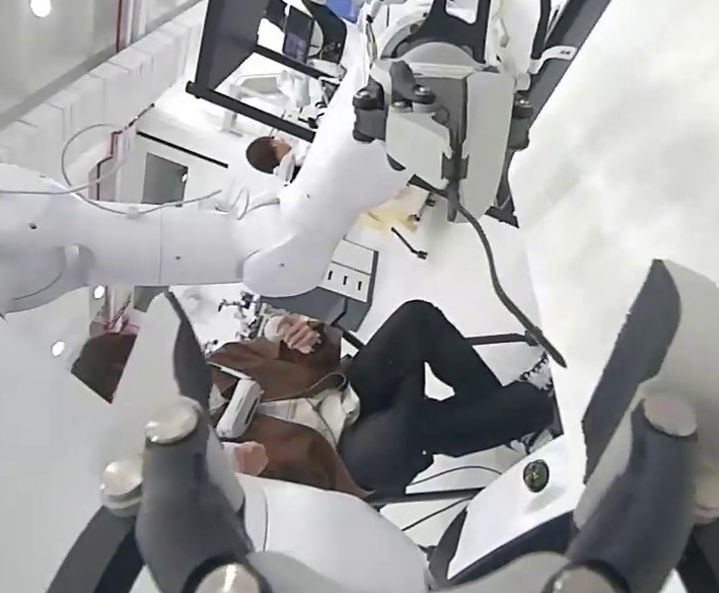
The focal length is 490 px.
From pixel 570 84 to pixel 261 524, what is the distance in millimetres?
505

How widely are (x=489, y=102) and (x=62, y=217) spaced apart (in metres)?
0.452

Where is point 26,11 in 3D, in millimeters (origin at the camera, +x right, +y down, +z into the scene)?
(-2120, -1786, 3065)

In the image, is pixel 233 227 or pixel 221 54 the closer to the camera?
pixel 233 227

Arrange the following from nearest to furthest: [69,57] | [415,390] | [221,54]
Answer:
[221,54]
[415,390]
[69,57]

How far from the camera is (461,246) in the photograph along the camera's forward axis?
6.418ft

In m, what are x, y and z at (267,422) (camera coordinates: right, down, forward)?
(-0.198, 0.262, 1.121)

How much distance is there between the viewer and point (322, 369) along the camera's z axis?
1.230 meters

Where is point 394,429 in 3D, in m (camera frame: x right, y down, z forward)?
(0.065, 0.254, 0.993)

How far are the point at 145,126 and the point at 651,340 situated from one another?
4621mm

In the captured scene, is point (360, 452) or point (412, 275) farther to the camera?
point (412, 275)

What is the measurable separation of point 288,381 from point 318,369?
0.244 ft

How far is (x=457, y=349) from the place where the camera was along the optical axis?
106.4 cm

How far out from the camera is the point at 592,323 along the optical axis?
1.089ft

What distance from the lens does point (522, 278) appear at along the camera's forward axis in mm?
1413

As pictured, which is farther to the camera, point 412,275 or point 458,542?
point 412,275

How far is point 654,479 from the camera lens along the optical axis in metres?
0.068

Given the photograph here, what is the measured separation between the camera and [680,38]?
30.6 cm

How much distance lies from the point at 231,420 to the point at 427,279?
1.319 m

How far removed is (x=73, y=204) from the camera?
50.1 cm

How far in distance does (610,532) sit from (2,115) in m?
4.233

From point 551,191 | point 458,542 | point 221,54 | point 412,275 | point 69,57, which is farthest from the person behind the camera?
point 69,57

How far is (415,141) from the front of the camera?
0.191m
